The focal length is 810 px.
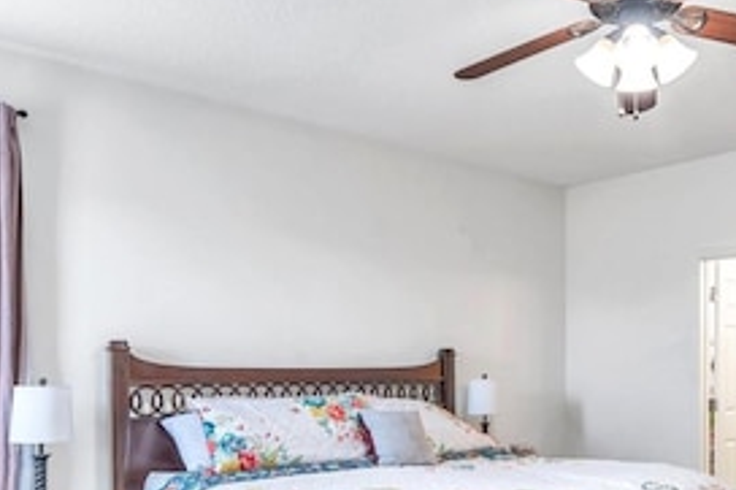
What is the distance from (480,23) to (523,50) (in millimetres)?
619

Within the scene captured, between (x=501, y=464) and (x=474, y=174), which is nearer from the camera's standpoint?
(x=501, y=464)

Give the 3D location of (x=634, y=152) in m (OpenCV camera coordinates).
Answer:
(1.71, -0.58, 5.04)

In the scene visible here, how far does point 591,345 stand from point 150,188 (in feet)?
10.4

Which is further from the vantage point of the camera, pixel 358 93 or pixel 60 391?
pixel 358 93

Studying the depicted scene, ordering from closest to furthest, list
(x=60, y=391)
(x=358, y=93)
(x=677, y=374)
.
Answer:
(x=60, y=391) < (x=358, y=93) < (x=677, y=374)

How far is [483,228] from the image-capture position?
18.3ft

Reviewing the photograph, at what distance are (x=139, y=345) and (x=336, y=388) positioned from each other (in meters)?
1.10

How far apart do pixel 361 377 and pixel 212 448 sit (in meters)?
1.25

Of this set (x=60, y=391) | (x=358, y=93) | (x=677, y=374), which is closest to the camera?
(x=60, y=391)

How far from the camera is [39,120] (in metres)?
4.05

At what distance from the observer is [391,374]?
4.86 meters

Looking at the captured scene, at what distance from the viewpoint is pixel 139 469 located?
387cm

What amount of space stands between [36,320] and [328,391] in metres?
1.50

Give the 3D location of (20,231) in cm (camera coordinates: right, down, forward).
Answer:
(-146, -3, 386)

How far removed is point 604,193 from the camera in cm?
577

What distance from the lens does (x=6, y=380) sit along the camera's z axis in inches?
143

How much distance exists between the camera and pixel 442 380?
5.08 m

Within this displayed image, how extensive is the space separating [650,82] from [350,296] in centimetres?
265

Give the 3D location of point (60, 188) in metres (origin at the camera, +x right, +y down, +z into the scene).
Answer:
(-1.35, -0.23, 4.06)

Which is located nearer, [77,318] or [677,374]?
[77,318]

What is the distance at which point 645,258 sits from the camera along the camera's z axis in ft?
17.7

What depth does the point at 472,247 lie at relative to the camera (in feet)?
18.0
